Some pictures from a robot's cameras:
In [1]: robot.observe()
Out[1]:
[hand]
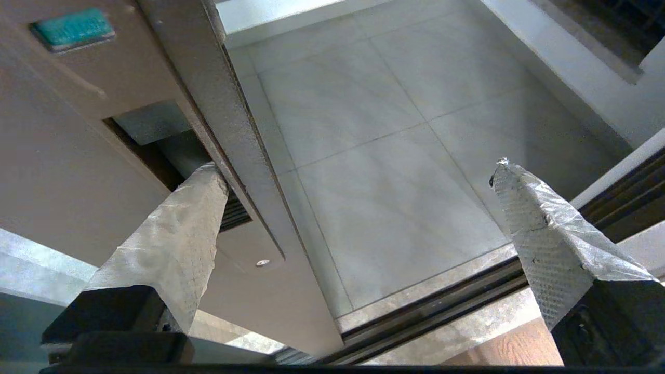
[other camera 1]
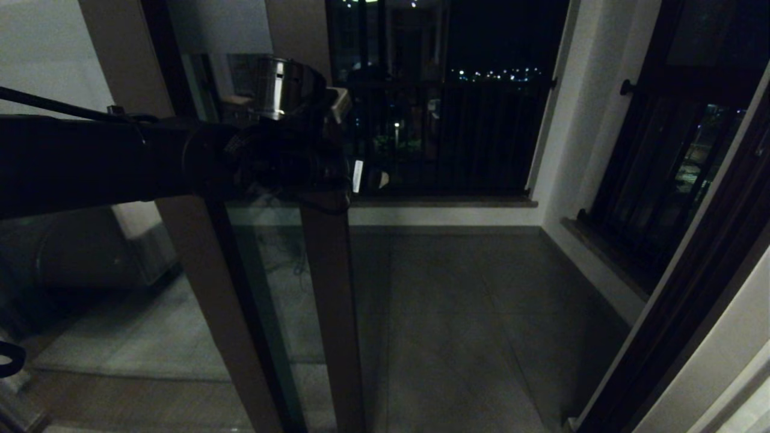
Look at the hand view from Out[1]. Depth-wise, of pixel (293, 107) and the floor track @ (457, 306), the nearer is the floor track @ (457, 306).
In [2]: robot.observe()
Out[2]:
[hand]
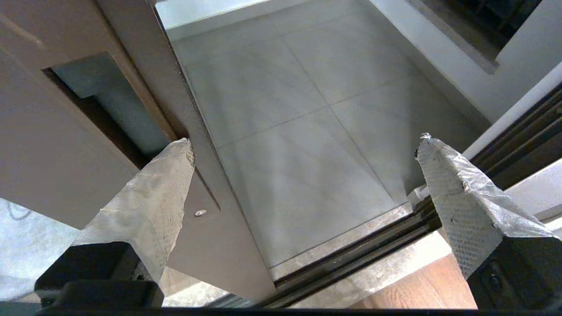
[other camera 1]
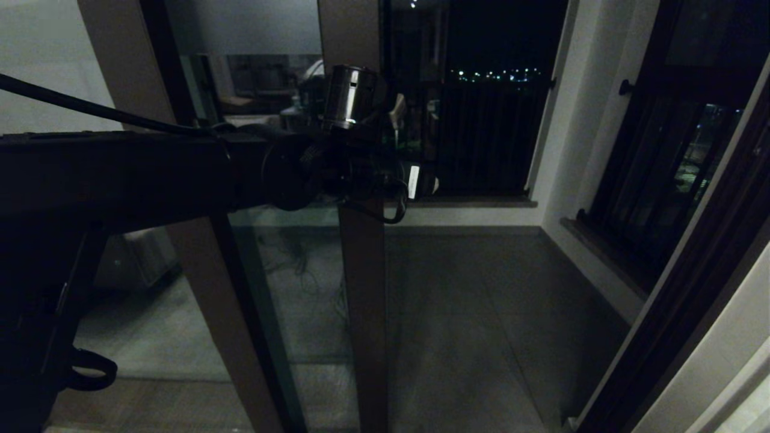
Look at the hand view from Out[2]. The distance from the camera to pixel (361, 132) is 1.5 meters.
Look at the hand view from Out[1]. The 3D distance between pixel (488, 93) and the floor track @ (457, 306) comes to 1.0 meters.
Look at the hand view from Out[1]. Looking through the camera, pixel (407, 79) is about 1.6 meters away.
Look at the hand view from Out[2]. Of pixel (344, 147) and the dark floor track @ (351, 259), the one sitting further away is pixel (344, 147).
